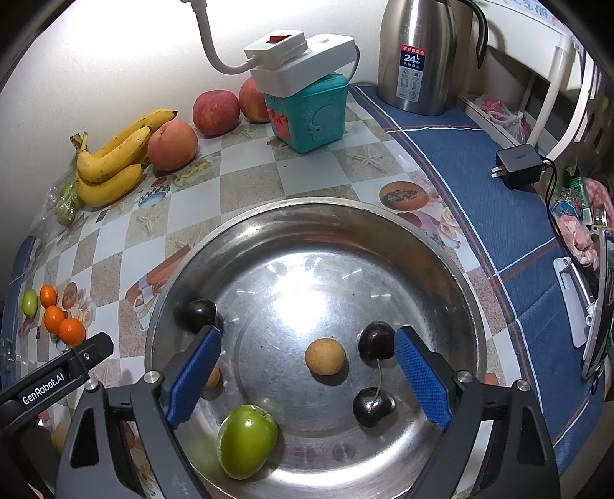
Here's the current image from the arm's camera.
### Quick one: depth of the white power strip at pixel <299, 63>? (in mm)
149 millimetres

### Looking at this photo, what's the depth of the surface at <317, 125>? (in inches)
8.7 inches

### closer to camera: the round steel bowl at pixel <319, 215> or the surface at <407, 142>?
the round steel bowl at pixel <319, 215>

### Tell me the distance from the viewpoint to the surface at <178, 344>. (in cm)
15.2 centimetres

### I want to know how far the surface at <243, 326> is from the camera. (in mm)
170 millimetres

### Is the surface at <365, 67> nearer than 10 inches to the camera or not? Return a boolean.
false

